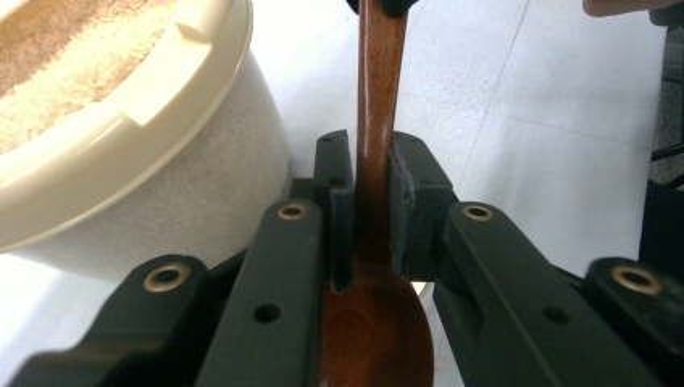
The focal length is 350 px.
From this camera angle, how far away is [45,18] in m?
0.20

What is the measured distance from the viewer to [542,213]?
0.23 m

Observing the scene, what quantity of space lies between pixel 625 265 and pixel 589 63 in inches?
11.17

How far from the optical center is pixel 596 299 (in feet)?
0.21

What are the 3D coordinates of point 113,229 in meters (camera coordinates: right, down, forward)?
(-0.100, 0.016, 0.152)

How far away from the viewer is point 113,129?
117 mm

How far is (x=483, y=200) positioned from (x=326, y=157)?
0.552ft

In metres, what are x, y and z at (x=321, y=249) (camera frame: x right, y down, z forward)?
(-0.004, 0.012, 0.074)

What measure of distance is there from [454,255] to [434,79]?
25.4cm

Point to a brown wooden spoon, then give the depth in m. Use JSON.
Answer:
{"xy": [379, 73], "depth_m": 0.096}

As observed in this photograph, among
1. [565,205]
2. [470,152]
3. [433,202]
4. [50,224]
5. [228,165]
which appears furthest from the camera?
[470,152]

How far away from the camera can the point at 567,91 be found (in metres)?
0.27

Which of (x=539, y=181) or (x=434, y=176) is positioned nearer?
(x=434, y=176)

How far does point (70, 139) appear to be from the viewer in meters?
0.12

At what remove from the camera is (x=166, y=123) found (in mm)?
126

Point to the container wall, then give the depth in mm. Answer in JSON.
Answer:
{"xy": [162, 194], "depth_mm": 154}

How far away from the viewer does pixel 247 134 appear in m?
0.19

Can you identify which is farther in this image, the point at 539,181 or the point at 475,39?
the point at 475,39

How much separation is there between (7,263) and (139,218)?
0.785 ft
